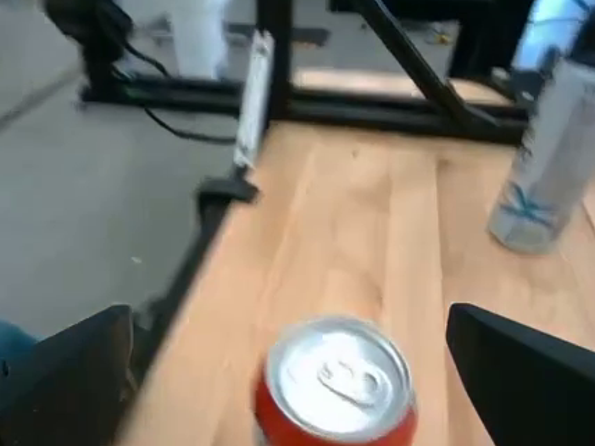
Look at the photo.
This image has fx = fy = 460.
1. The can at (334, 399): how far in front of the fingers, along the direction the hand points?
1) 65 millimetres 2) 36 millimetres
2) 36 millimetres
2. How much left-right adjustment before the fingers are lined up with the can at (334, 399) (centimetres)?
right: 1.8 centimetres
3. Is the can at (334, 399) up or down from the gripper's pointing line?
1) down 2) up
1) down
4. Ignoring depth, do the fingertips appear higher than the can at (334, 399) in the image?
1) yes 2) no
1) yes
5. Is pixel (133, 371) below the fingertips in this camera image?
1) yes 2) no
1) yes
